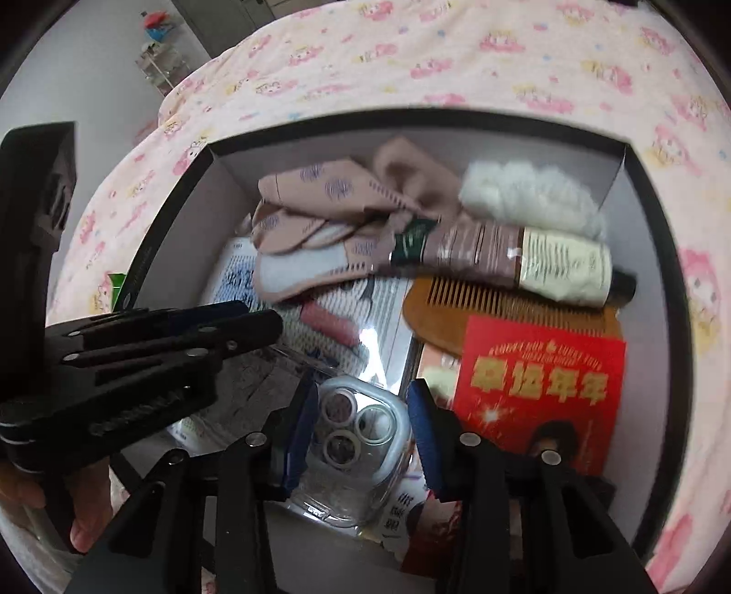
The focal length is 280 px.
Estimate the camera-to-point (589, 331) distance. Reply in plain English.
0.107 m from the camera.
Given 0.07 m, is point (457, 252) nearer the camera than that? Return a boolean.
false
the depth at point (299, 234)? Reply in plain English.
The camera is 0.180 m from point (299, 234).
